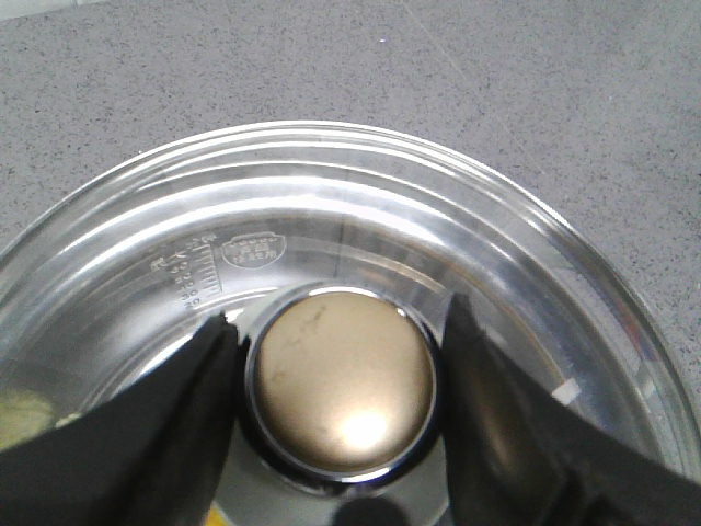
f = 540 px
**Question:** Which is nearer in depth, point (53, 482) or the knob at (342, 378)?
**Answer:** point (53, 482)

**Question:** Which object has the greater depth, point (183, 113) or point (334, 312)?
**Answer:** point (183, 113)

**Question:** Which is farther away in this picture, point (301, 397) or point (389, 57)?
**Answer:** point (389, 57)

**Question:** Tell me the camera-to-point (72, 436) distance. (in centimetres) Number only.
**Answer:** 7.1

